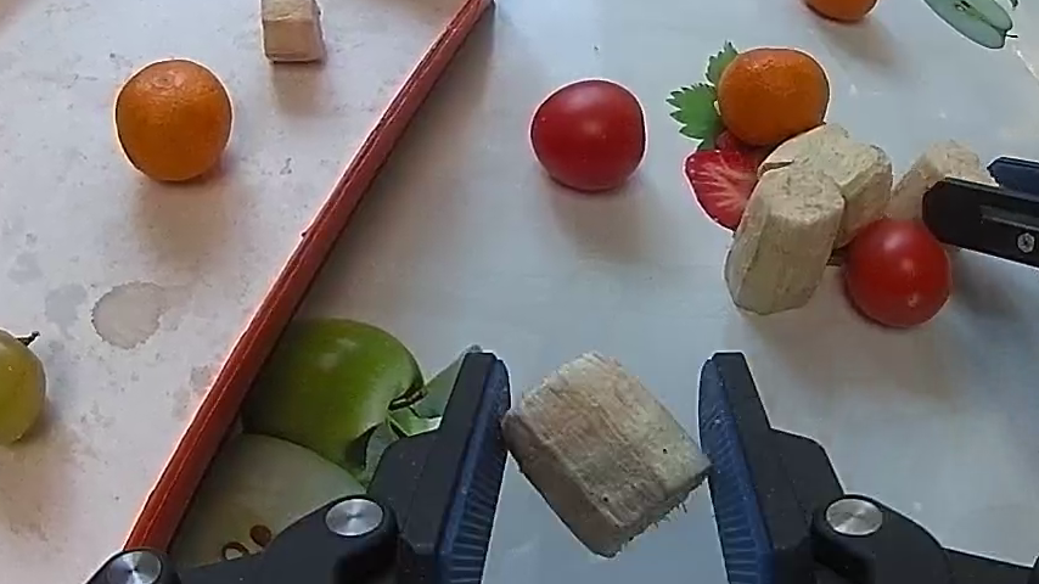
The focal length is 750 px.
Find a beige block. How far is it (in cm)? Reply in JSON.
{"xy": [608, 456], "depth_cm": 10.6}
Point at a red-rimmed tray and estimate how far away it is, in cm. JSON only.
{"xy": [74, 253], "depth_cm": 17.1}
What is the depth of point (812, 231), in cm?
18.7
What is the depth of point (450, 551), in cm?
7.4
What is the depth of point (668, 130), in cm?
24.6
